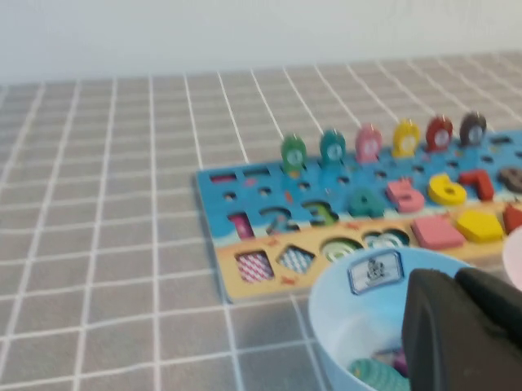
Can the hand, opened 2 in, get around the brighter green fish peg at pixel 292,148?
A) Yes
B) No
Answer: A)
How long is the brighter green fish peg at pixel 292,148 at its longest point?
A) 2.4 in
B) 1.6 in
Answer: B)
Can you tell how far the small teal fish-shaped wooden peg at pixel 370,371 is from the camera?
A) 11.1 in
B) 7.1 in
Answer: A)
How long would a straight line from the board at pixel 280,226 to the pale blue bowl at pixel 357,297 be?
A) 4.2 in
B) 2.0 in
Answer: A)
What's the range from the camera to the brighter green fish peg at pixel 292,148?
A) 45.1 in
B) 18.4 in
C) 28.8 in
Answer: B)
